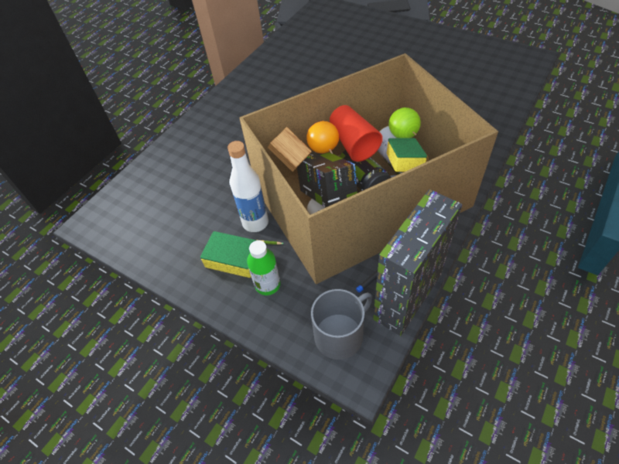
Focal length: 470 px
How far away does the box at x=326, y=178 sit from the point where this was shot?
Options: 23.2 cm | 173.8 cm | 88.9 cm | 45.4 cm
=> 88.9 cm
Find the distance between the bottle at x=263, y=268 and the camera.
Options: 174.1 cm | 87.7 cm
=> 87.7 cm
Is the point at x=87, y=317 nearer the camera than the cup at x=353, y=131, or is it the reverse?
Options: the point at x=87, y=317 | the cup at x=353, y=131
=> the cup at x=353, y=131
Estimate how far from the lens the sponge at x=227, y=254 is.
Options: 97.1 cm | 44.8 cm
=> 97.1 cm
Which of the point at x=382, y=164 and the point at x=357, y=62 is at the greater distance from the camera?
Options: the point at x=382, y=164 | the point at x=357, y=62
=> the point at x=357, y=62
